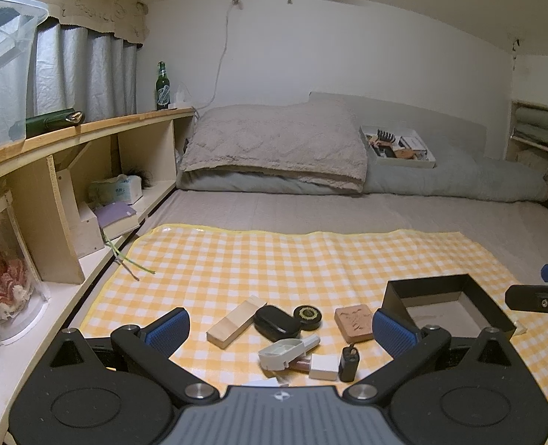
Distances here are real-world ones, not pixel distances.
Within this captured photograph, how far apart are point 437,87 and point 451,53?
266 millimetres

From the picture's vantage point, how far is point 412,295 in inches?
18.24

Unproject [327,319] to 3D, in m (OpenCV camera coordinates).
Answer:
(0.095, 0.169, 0.460)

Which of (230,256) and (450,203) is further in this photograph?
(450,203)

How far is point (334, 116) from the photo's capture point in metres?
1.100

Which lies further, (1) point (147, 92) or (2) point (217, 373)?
(1) point (147, 92)

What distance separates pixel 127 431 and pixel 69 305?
1.594ft

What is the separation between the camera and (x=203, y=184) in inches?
40.03

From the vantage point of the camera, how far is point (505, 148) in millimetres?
1334

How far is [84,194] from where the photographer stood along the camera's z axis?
76.4 centimetres

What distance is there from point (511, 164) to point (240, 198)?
161.5 cm

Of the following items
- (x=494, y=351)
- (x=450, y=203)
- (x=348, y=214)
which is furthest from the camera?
(x=450, y=203)

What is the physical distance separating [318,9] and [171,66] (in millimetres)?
789

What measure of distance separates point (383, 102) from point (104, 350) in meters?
1.509

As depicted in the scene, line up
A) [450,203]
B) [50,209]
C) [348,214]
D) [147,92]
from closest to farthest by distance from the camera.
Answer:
[50,209] → [348,214] → [450,203] → [147,92]

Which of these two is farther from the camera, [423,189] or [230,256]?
[423,189]

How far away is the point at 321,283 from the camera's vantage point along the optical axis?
0.560m

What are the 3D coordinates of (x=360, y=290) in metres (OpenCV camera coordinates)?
(0.179, 0.138, 0.537)

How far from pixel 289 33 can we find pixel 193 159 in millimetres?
816

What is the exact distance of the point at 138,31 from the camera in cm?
101.8

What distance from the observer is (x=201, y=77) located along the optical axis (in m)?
1.207

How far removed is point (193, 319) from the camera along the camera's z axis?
426 mm

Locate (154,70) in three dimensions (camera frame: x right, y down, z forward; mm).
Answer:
(-606, -788, 1164)
